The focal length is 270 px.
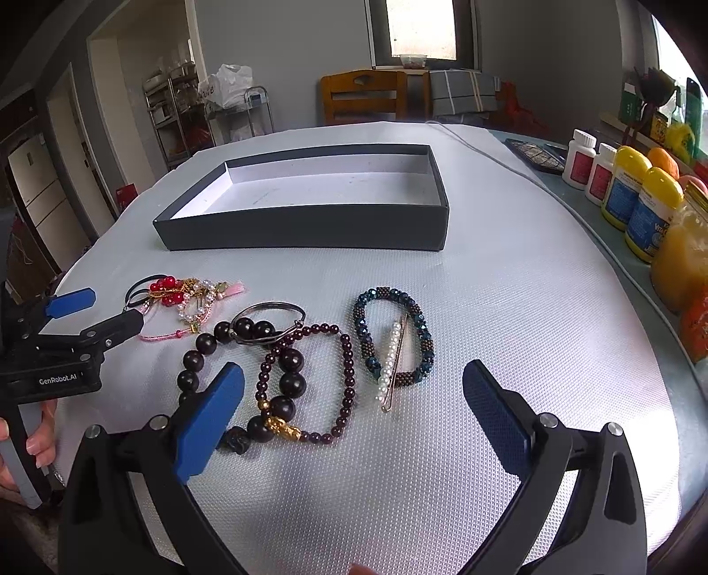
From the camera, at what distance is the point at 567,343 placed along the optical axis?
137mm

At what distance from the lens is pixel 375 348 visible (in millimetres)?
156

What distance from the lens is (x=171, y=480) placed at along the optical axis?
4.1 centimetres

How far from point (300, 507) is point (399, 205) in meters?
0.195

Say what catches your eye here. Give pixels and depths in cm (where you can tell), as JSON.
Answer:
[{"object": "large black bead bracelet", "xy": [291, 382]}, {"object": "empty dark grey box", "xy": [305, 232], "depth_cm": 21.9}, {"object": "teal beaded bracelet", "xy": [424, 327]}, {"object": "dark garnet bracelet", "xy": [350, 375]}, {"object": "pearl hairpin", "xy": [391, 358], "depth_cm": 14.1}, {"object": "white cable", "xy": [509, 168]}]

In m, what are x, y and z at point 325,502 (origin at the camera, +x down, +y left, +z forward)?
(0.098, 0.012, 0.097)

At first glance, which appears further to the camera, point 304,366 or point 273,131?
point 273,131

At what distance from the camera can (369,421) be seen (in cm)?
12.5

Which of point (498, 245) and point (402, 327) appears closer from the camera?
point (402, 327)

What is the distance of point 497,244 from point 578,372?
0.131 meters

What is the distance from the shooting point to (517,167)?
339 millimetres

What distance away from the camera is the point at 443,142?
0.430 m

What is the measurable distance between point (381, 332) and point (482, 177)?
280 millimetres

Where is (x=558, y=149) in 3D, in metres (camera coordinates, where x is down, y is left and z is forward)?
(-0.320, -0.471, 0.419)

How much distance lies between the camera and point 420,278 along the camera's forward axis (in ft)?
0.632

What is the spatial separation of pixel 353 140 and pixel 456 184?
263mm

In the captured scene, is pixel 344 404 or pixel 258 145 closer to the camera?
pixel 344 404

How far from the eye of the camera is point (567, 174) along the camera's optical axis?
299 mm
